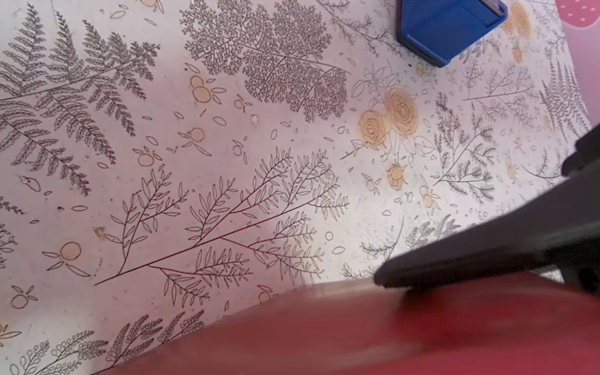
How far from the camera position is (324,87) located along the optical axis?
11.46 inches

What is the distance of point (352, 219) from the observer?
0.284 metres

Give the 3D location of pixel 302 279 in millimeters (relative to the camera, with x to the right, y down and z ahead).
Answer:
(0, 54, 249)

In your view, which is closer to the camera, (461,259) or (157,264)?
(461,259)

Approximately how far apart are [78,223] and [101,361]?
0.061 m

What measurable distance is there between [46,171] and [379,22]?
282mm

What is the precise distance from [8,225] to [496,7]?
0.353 m

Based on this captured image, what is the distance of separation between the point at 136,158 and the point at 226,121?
2.36 inches

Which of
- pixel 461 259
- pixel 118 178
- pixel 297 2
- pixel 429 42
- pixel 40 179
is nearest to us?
pixel 461 259

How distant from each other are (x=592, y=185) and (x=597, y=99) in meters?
0.630

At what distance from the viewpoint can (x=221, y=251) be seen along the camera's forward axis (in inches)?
8.65

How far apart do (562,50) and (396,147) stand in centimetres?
39.1

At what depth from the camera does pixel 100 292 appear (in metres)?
0.178

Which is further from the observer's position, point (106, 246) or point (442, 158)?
point (442, 158)

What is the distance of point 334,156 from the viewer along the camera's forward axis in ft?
0.933

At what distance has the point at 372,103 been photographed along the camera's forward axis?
0.319 m

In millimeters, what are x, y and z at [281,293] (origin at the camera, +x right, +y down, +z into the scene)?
(-12, 59, 233)

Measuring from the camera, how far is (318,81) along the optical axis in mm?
288

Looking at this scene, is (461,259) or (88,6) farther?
(88,6)

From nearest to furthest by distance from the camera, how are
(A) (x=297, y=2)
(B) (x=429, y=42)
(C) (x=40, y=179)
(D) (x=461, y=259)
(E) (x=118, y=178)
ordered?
(D) (x=461, y=259), (C) (x=40, y=179), (E) (x=118, y=178), (A) (x=297, y=2), (B) (x=429, y=42)

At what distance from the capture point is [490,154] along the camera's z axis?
16.09 inches

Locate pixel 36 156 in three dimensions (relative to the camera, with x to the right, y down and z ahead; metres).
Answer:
(-0.125, -0.014, 0.171)

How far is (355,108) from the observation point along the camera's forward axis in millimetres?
307
